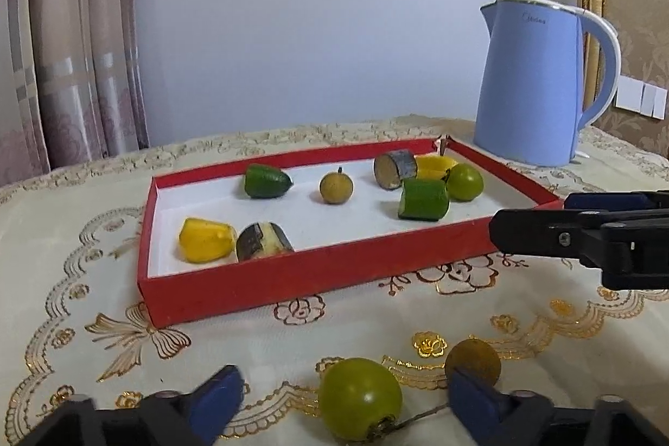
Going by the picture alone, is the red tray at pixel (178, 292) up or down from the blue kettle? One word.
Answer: down
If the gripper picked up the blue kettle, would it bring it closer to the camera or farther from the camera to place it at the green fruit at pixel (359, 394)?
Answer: closer
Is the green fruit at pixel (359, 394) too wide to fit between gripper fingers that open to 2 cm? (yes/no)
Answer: yes
